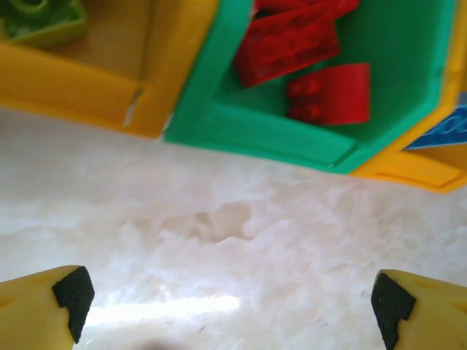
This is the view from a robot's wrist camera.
up or down in the picture so the gripper points at the lime green lego @ <38, 23>
A) up B) down
A)
How much reach is still needed along the approach axis to get level with the lime green lego @ <38, 23>?
A) 0.01 metres B) 0.02 metres C) 0.03 metres D) 0.06 metres
D)
Would you say the green container @ <399, 36> is left or right of the gripper?
A) left B) right
B)
Which way is the red lego @ <331, 96> from the fingertips, left or right, and how far?
A) 0.06 metres to the right B) 0.06 metres to the left
A)
By how much, and which way, is the lime green lego @ <38, 23> off to the side of the gripper?
A) 0.08 metres to the left B) 0.08 metres to the right
A)
